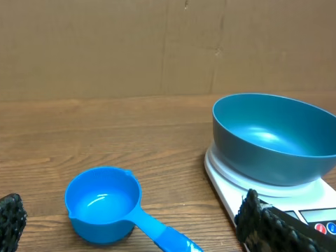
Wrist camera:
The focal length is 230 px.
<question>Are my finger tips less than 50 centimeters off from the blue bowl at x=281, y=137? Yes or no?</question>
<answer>Yes</answer>
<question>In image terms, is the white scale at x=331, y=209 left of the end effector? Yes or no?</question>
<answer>No</answer>
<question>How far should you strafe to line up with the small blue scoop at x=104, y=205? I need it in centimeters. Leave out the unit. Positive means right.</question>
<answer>-4.0</answer>
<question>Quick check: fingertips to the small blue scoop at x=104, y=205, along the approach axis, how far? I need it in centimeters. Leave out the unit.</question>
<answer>14.3</answer>
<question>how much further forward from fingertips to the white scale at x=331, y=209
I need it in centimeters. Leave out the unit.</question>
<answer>13.3</answer>
